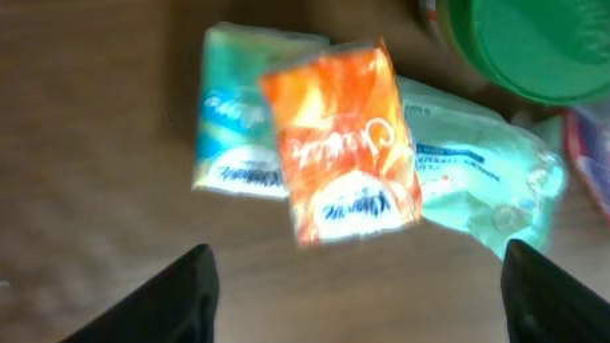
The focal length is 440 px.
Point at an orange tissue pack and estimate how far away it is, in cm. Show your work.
Location: (333, 96)
Endpoints: (322, 53), (364, 233)
Apparent size = √((364 − 322)² + (233 − 53)²) = 185 px
Actual size ≈ 7.7 cm
Depth = focal length × actual size / apparent size = 440 × 7.7 / 185 = 18.3 cm
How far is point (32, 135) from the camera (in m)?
0.217
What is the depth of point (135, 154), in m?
0.224
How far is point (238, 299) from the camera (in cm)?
25.4
